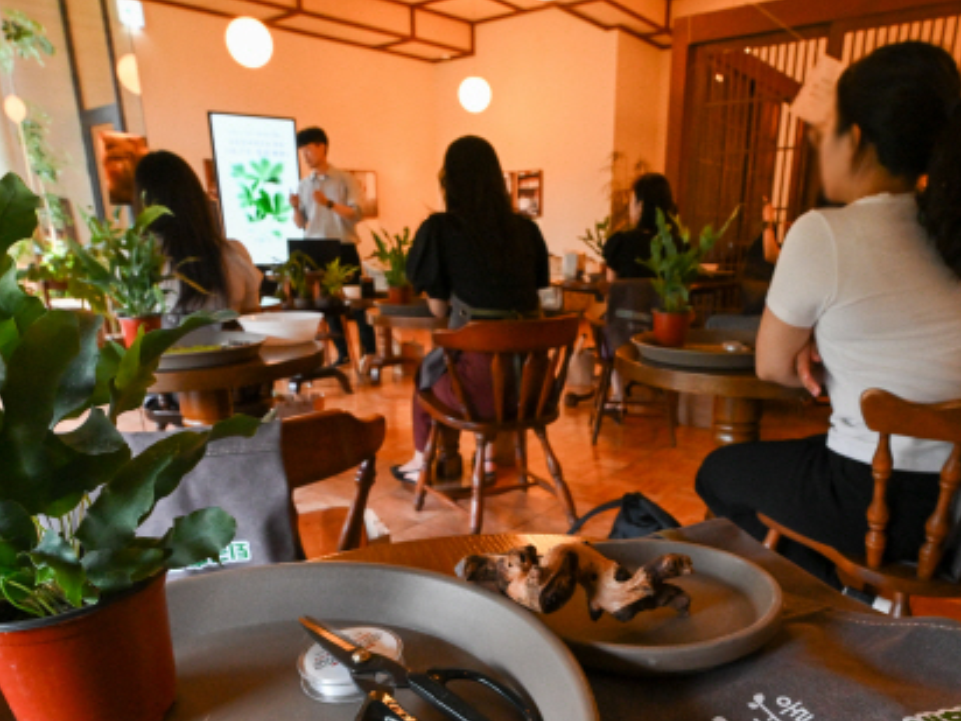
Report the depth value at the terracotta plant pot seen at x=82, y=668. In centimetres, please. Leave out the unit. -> 49.7
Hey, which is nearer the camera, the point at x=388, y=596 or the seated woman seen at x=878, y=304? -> point at x=388, y=596
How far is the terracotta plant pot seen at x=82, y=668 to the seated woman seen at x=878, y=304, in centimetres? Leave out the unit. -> 120.4
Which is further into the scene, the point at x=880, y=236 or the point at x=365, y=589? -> point at x=880, y=236
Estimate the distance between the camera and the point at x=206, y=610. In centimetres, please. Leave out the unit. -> 66.5
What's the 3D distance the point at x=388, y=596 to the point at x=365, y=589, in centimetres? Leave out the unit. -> 2.3
